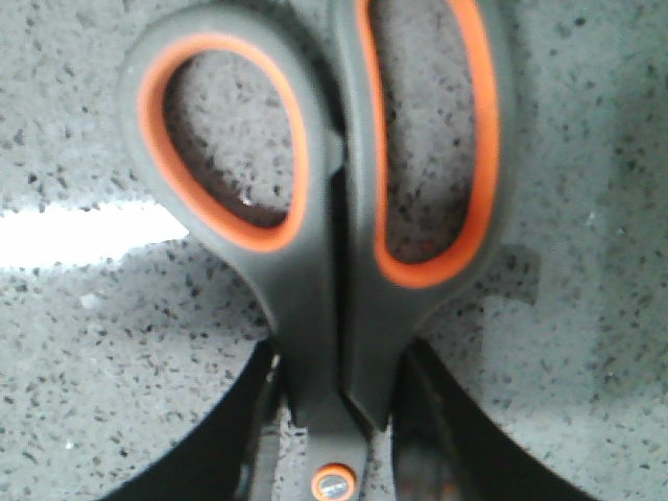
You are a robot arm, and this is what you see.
Operator: In the actual world, the surface at (41, 472) is how far from the surface at (278, 49)? Tell me briefly.
Robot: Around 12 centimeters, point to point.
Operator: If I'm looking through this camera, how far away is the surface at (296, 310)? Tell me briefly.
Robot: Approximately 10 centimeters.
Operator: Hey, which is nearer the camera, the surface at (601, 19) or the surface at (589, 409)? Answer in a sentence.
Robot: The nearer one is the surface at (601, 19).
Operator: 21 centimeters: is the surface at (41, 472) farther than that from the camera? Answer yes or no.
Robot: no
Operator: Quick one: the surface at (278, 49) or the surface at (292, 436), which is farther out from the camera? Answer in a sentence.
Robot: The farther one is the surface at (292, 436).
Operator: distance from camera to the surface at (591, 206)? Answer in a sentence.
Robot: I'd estimate 12 centimeters.
